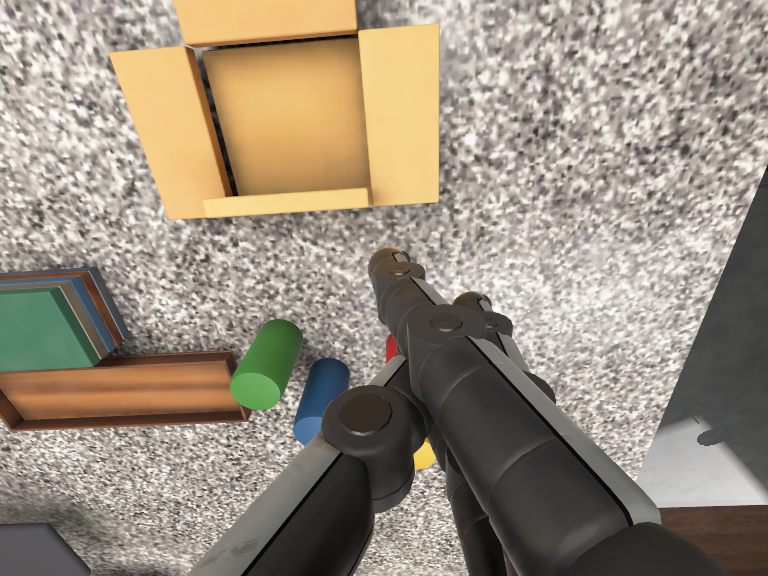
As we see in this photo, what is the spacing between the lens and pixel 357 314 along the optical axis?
392 mm

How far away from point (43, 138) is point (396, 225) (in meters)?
0.334

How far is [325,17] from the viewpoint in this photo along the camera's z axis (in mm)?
245

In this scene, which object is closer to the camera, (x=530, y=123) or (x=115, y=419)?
(x=530, y=123)

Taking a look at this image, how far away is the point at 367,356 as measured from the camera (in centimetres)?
41.9

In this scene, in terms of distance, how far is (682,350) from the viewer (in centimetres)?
40.9

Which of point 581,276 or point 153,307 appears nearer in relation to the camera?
point 581,276

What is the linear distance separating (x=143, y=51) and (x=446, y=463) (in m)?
0.342

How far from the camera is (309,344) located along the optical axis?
0.412 m

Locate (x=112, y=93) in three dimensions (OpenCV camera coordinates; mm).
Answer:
(-234, -168, 293)

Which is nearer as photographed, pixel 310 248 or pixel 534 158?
pixel 534 158

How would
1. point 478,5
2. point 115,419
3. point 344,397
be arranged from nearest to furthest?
point 344,397
point 478,5
point 115,419

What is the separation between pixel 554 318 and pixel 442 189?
20.1 cm

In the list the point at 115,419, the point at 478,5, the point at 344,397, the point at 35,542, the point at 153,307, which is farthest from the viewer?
the point at 35,542

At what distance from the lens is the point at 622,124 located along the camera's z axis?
0.299 m

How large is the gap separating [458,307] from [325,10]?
266 mm

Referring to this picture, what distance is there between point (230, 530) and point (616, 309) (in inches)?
17.12

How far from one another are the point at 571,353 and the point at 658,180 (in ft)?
0.675

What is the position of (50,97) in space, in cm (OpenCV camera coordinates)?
(-29.0, -16.6, 29.5)

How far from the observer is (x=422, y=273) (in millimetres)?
103

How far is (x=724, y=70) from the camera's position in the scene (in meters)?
0.280

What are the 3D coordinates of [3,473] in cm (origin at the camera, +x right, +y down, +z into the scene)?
(-59.6, 29.1, 53.2)

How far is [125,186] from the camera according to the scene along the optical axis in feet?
1.079
